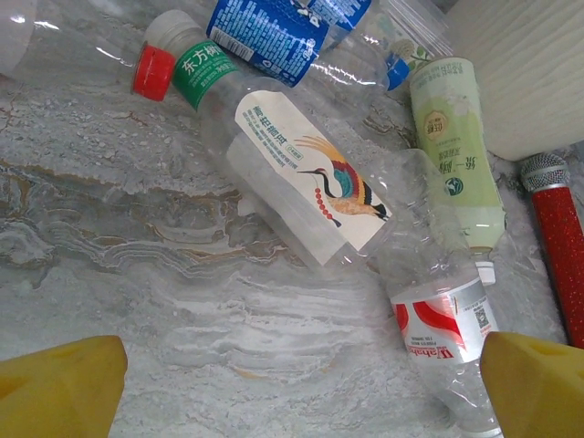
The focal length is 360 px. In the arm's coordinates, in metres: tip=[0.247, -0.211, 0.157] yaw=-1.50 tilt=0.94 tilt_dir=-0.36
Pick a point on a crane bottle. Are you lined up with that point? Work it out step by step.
Crane bottle: pixel (310, 174)
Spot straight below the gripper: (181, 356)
Offset right in the picture ≈ 0.050 m
Offset up in the picture ≈ 0.104 m
Picture right, in the arm's axes = (cos(yaw), sin(yaw)) = (cos(-1.50), sin(-1.50)) = (0.071, -0.997)
Picture up, in the arm's axes = (-sin(yaw), cos(yaw)) = (0.997, 0.071)
Move = offset right * picture right + offset up * picture up = 0.050 * (0.071, -0.997) + 0.104 * (0.997, 0.071) = (0.107, -0.042) m
Goal = tip + move = (0.247, -0.211) + (0.107, -0.042) = (0.354, -0.253) m
Length of the move = sqrt(0.107^2 + (-0.042)^2) = 0.115 m
Lined up (within 0.02 m)? 0.115 >= 0.02, so no
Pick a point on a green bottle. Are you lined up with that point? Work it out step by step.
Green bottle: pixel (456, 155)
Spot straight below the gripper: (181, 356)
Offset right in the picture ≈ 0.207 m
Offset up in the picture ≈ 0.169 m
Picture right, in the arm's axes = (cos(yaw), sin(yaw)) = (cos(-1.50), sin(-1.50)) = (0.071, -0.997)
Picture up, in the arm's axes = (-sin(yaw), cos(yaw)) = (0.997, 0.071)
Move = offset right * picture right + offset up * picture up = 0.207 * (0.071, -0.997) + 0.169 * (0.997, 0.071) = (0.183, -0.194) m
Goal = tip + move = (0.247, -0.211) + (0.183, -0.194) = (0.430, -0.405) m
Length of the move = sqrt(0.183^2 + (-0.194)^2) = 0.267 m
Lined up (within 0.02 m)? 0.267 >= 0.02, so no
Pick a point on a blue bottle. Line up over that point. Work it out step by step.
Blue bottle: pixel (275, 31)
Spot straight below the gripper: (181, 356)
Offset right in the picture ≈ 0.026 m
Offset up in the picture ≈ 0.215 m
Picture right, in the arm's axes = (cos(yaw), sin(yaw)) = (cos(-1.50), sin(-1.50)) = (0.071, -0.997)
Picture up, in the arm's axes = (-sin(yaw), cos(yaw)) = (0.997, 0.071)
Move = offset right * picture right + offset up * picture up = 0.026 * (0.071, -0.997) + 0.215 * (0.997, 0.071) = (0.216, -0.011) m
Goal = tip + move = (0.247, -0.211) + (0.216, -0.011) = (0.463, -0.222) m
Length of the move = sqrt(0.216^2 + (-0.011)^2) = 0.216 m
Already lined up (within 0.02 m)? 0.216 >= 0.02, so no
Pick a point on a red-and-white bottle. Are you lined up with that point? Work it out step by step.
Red-and-white bottle: pixel (443, 319)
Spot straight below the gripper: (181, 356)
Offset right in the picture ≈ 0.160 m
Offset up in the picture ≈ 0.025 m
Picture right, in the arm's axes = (cos(yaw), sin(yaw)) = (cos(-1.50), sin(-1.50)) = (0.071, -0.997)
Picture up, in the arm's axes = (-sin(yaw), cos(yaw)) = (0.997, 0.071)
Move = offset right * picture right + offset up * picture up = 0.160 * (0.071, -0.997) + 0.025 * (0.997, 0.071) = (0.036, -0.158) m
Goal = tip + move = (0.247, -0.211) + (0.036, -0.158) = (0.283, -0.369) m
Length of the move = sqrt(0.036^2 + (-0.158)^2) = 0.162 m
Lined up (within 0.02 m)? 0.162 >= 0.02, so no
